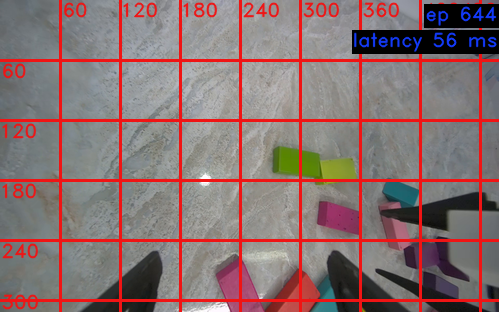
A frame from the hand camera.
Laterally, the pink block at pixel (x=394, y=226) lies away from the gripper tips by 21.6 centimetres right.
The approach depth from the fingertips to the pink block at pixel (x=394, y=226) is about 12.2 centimetres.
